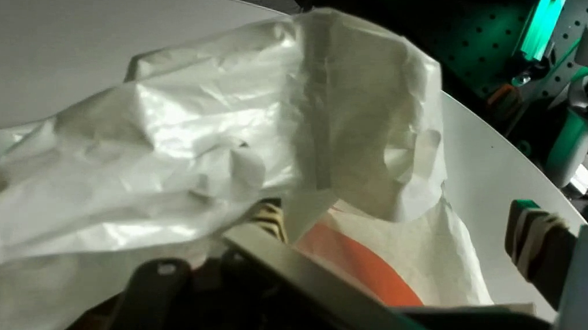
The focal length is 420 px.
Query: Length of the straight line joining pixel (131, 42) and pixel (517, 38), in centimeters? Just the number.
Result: 40.9
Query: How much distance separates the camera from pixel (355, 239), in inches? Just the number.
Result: 11.6
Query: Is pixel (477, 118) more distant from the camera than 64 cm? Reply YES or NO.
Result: NO
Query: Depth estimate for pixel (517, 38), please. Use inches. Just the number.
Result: 18.4
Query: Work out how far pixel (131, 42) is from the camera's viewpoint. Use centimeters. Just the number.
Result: 31.0
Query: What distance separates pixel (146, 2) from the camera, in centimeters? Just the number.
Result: 31.7
